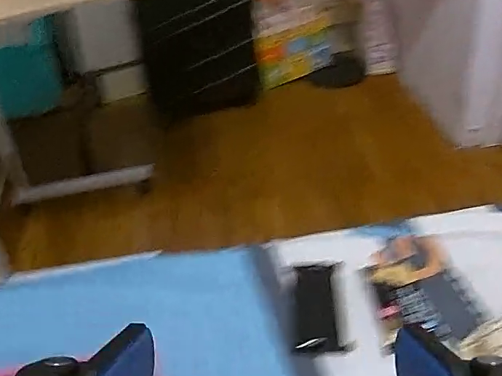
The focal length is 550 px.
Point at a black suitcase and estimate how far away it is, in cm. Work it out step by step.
Location: (195, 35)
Edge pixels: (138, 31), (252, 20)
Apparent size = √((252 − 138)² + (31 − 20)²) = 115 px
True size ≈ 33.0 cm
Depth = focal length × true size / apparent size = 550 × 33.0 / 115 = 157.8 cm
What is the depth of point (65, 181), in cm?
137.2
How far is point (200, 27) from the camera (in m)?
1.488
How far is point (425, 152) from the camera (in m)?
1.508
